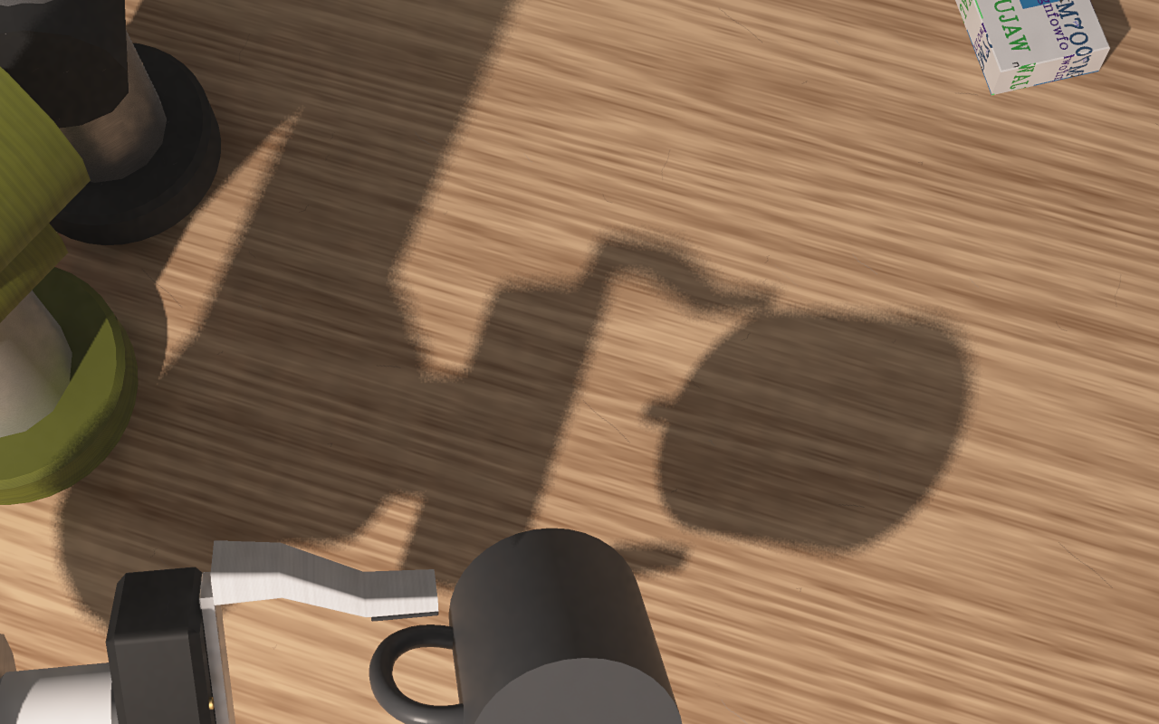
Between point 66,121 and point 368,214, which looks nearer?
point 66,121

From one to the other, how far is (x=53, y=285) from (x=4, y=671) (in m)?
0.32

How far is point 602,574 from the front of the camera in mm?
726

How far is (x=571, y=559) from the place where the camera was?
2.389ft

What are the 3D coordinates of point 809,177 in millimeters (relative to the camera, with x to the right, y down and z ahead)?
(138, -110, 1021)

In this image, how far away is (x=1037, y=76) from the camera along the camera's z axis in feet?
3.38

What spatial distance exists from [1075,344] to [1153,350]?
44 mm

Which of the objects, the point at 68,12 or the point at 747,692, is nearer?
the point at 68,12

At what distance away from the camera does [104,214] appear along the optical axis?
0.98 meters

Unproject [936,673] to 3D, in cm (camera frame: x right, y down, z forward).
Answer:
(19.1, 16.6, 91.0)

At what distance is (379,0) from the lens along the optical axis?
1.07 meters

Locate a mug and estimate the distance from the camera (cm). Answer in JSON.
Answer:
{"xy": [540, 641], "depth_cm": 67.4}

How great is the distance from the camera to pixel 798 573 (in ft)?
3.06

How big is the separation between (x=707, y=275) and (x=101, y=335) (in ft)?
1.14

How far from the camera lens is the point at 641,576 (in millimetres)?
933

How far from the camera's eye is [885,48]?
1.05 metres

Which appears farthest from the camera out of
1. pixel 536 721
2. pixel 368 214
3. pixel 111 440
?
pixel 368 214

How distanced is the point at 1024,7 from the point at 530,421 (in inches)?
15.38
